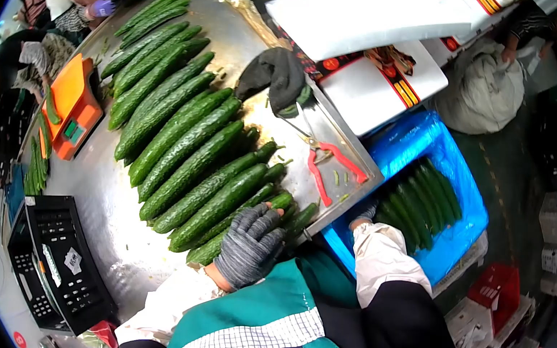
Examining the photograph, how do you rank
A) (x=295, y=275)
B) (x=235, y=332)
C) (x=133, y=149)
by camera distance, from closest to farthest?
1. (x=235, y=332)
2. (x=295, y=275)
3. (x=133, y=149)

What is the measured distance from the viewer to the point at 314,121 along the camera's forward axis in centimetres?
46.1

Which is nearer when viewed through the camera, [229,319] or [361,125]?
[229,319]

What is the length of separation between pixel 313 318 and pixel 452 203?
639 mm

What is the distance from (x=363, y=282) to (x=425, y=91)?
0.52 metres

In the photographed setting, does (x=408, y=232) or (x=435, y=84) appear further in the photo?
(x=408, y=232)

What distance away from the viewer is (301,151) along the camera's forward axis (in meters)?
0.46

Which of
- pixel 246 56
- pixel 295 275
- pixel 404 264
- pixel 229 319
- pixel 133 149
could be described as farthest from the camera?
pixel 246 56

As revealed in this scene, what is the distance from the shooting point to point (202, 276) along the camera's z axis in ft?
1.00

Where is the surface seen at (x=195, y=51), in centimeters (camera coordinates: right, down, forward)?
(-22.7, -31.5, 48.9)

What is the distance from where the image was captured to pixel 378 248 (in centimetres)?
42.0

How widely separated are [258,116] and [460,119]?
1294 mm

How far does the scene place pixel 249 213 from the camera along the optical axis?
0.34 meters

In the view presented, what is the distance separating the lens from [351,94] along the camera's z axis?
509mm

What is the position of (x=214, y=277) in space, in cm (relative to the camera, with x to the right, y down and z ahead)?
(-10.2, 15.9, 30.7)

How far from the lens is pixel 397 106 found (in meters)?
0.49

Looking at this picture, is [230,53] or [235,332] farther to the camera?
[230,53]

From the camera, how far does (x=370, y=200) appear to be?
22.58 inches

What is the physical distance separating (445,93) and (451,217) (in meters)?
0.95

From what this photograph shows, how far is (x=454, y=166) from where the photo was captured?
492mm

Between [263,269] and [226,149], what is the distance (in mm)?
214

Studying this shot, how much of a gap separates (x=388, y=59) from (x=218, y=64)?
44.6 cm

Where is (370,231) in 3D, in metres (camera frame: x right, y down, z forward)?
(0.207, 0.132, 0.463)
